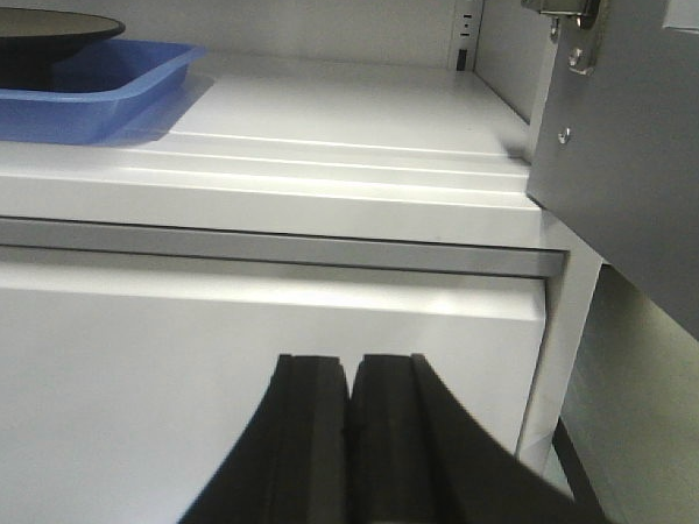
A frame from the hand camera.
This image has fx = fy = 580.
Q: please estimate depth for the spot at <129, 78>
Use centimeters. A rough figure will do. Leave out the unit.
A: 53
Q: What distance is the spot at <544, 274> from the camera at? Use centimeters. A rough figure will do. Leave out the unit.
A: 35
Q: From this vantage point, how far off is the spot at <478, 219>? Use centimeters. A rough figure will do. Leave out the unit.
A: 33
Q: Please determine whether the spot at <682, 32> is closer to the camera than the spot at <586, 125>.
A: yes
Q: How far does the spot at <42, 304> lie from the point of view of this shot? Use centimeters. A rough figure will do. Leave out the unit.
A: 34
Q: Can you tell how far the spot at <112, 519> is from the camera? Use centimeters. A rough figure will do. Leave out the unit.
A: 42
